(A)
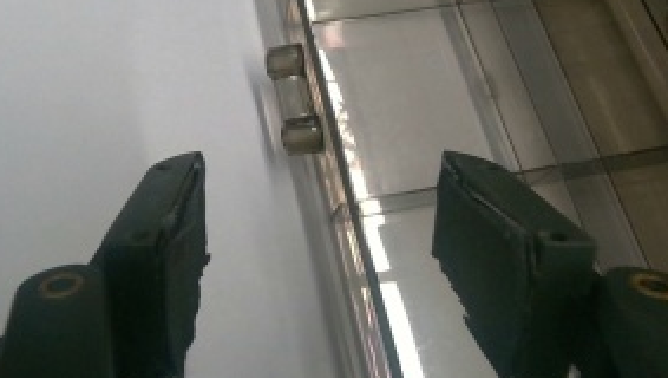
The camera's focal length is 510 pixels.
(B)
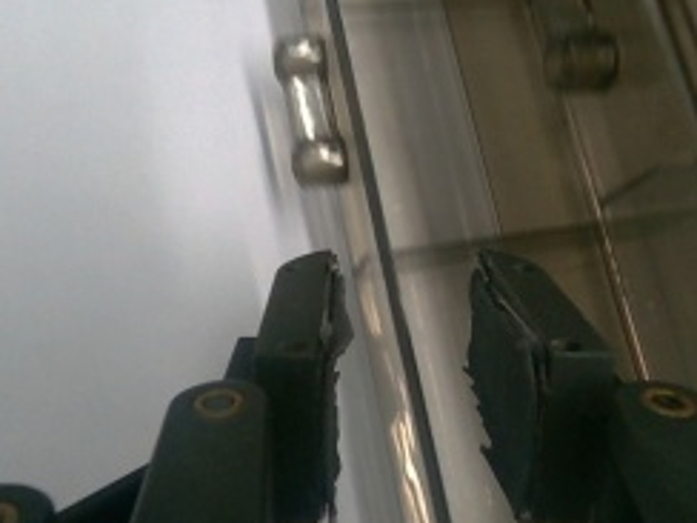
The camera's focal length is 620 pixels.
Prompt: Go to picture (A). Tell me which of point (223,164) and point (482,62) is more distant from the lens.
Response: point (482,62)

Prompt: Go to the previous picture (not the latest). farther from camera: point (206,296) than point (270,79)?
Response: no

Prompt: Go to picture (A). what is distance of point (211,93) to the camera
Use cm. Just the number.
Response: 16.7

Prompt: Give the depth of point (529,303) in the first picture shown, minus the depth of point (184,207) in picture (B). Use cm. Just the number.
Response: -7.6

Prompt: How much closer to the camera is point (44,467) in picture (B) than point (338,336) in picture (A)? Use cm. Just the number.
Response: 2.1

